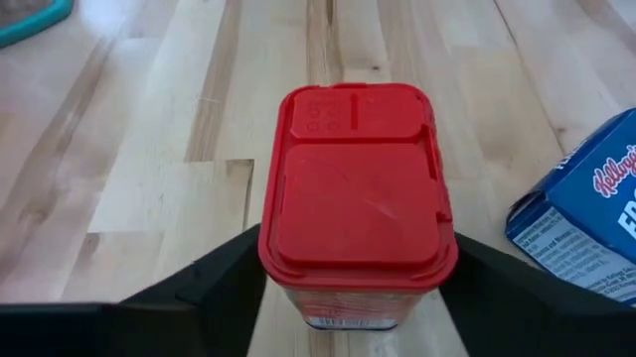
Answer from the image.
### i need the depth for the spot at pixel (406, 217)
about 7.5 centimetres

### Which is at a greater distance from the camera, the spot at pixel (376, 134) or the spot at pixel (182, 121)?
the spot at pixel (182, 121)

### how much further is the spot at pixel (538, 58) than the spot at pixel (293, 198) from the cam
about 14.2 centimetres

### In the actual world, the red flip lid at (353, 188) is how far from the spot at pixel (538, 58)?
about 22.0 centimetres

### which of the spot at pixel (397, 97) and the spot at pixel (285, 332) does the camera see from farther away
the spot at pixel (285, 332)

### Range to the red flip lid at (353, 188)?
about 8.0 centimetres

